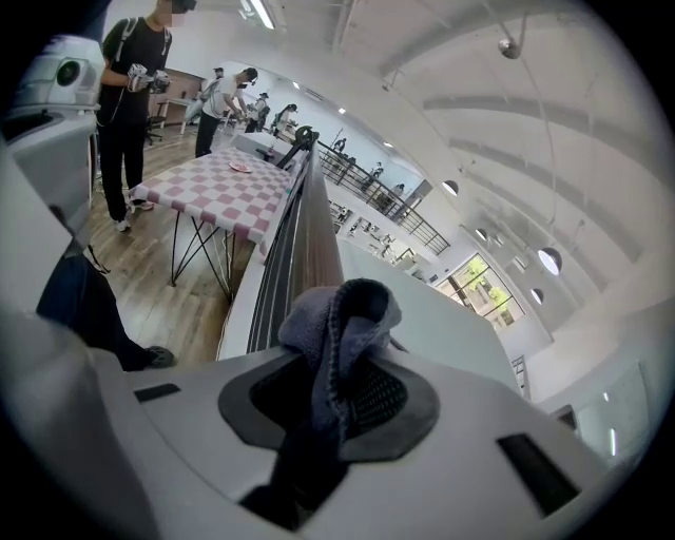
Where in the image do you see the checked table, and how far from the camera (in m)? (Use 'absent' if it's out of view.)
column 215, row 195, 0.59 m
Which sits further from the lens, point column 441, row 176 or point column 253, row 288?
point column 441, row 176
